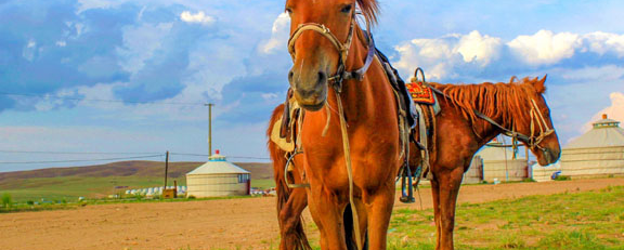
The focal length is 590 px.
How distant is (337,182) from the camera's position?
3.09 m

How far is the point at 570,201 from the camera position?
13.7m

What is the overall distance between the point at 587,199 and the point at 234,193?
1001 inches

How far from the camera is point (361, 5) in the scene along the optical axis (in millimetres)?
3372

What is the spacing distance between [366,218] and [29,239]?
10.5 m

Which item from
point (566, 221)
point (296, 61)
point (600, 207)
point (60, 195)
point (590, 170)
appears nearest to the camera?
point (296, 61)

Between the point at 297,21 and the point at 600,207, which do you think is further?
the point at 600,207

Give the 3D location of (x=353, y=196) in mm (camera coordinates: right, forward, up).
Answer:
(223, 3212, -384)

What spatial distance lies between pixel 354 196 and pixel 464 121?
10.5 ft

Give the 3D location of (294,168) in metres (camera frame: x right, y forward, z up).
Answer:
(-0.14, 4.50, -0.33)

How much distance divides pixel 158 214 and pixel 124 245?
887 centimetres

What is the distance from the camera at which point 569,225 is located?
9.51 meters

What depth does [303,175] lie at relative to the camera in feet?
12.8

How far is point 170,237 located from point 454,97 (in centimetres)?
686

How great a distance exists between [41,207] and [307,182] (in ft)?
84.7

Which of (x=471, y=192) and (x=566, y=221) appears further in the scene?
(x=471, y=192)

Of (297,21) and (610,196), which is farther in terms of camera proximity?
(610,196)

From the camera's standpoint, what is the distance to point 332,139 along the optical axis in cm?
305

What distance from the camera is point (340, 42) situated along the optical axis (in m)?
2.69

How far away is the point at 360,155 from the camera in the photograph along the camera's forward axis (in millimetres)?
3042

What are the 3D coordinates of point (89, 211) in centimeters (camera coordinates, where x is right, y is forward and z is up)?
(-847, 2229, -330)

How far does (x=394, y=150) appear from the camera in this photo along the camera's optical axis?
315 centimetres

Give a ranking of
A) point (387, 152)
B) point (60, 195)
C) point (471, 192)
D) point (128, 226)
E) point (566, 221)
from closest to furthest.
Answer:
point (387, 152) → point (566, 221) → point (128, 226) → point (471, 192) → point (60, 195)
